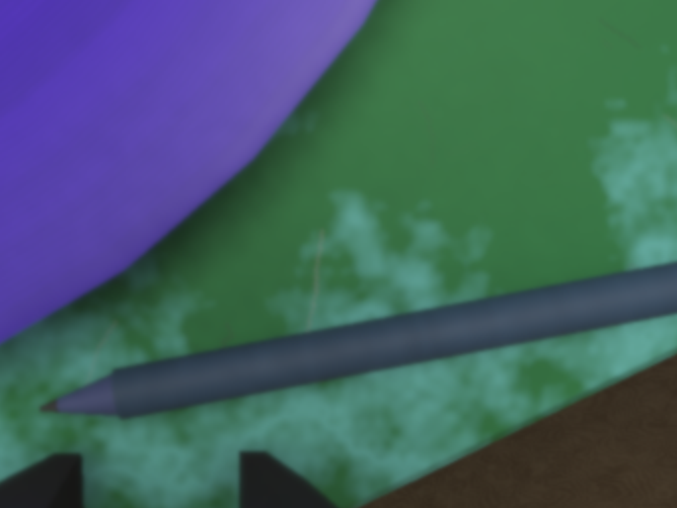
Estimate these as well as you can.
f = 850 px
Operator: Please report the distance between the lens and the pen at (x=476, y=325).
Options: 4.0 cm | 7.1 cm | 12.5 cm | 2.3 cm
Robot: 12.5 cm
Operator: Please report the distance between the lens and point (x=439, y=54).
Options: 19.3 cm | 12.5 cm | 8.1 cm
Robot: 12.5 cm
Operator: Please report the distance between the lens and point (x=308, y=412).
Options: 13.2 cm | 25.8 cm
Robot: 13.2 cm
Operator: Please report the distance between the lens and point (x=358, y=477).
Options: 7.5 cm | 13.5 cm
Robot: 13.5 cm
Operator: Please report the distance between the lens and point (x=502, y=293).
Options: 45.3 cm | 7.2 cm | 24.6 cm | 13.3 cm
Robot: 13.3 cm
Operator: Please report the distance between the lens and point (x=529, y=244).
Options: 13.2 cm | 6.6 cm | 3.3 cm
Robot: 13.2 cm
